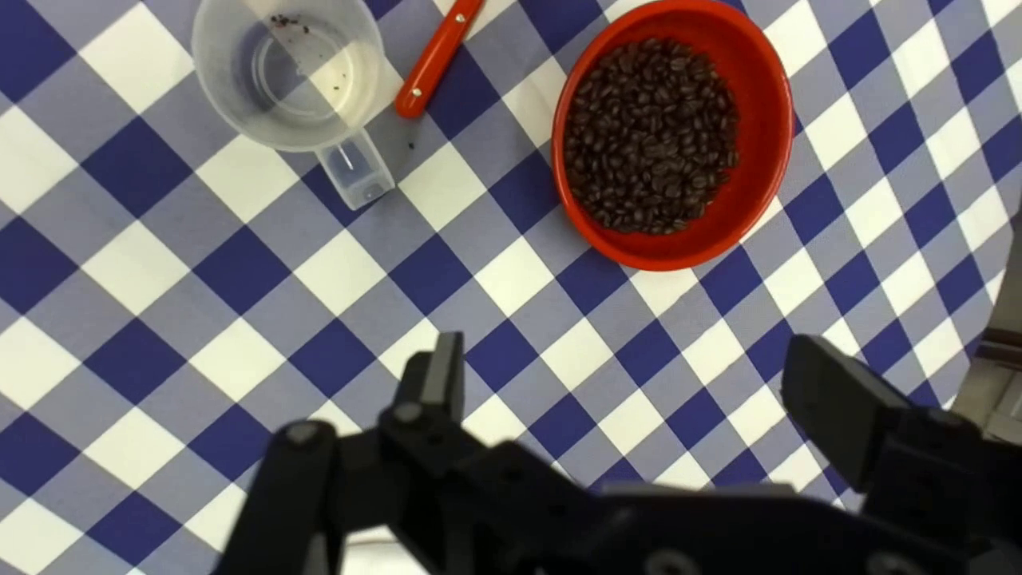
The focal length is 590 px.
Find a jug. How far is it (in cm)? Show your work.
Pixel: (287, 120)
Opposite edges: (215, 109), (379, 97)
Size in pixels = sqrt((379 - 215)^2 + (109 - 97)^2) = 164 px
Actual size: about 9.2 cm
Distance from the camera = focal length * actual size / size in pixels = 590 * 9.2 / 164 = 33.1 cm
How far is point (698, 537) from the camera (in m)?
0.088
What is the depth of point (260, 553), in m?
0.083
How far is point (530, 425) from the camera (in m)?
0.444
